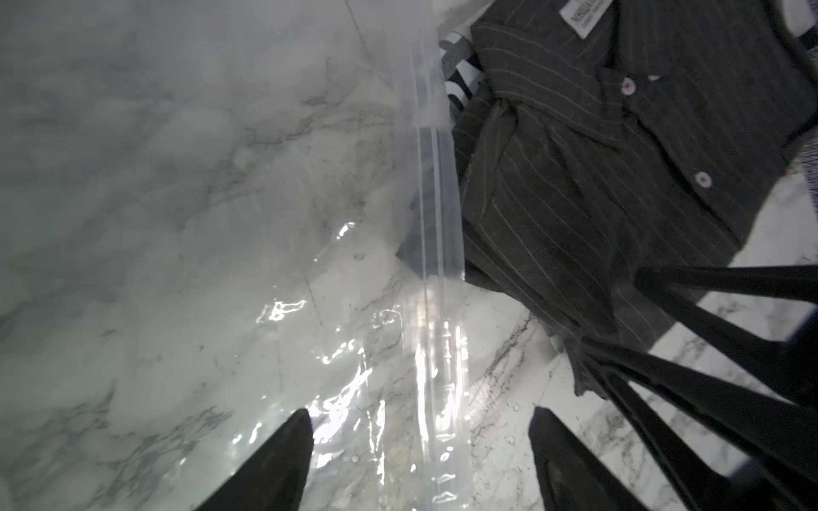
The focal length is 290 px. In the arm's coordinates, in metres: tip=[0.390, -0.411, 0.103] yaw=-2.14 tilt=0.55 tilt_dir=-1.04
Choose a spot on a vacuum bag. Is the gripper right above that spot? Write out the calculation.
Vacuum bag: pixel (354, 354)
Going straight down, the gripper lands at: (380, 347)
Offset right in the picture ≈ -0.016 m
Offset up in the picture ≈ -0.003 m
Picture right, in the arm's axes = (cos(yaw), sin(yaw)) = (cos(-2.14), sin(-2.14)) = (-0.539, -0.842)
Picture up, in the arm's axes = (-sin(yaw), cos(yaw)) = (0.842, -0.539)
Move = offset right × picture right + offset up × picture up = -0.016 × (-0.539, -0.842) + (-0.003) × (0.842, -0.539) = (0.006, 0.015) m
New position = tip + move = (0.390, -0.411) + (0.006, 0.015) = (0.396, -0.396) m
Length of the move = √(0.006² + 0.015²) = 0.016 m
Lined up (within 0.02 m)? 0.016 < 0.02, so yes
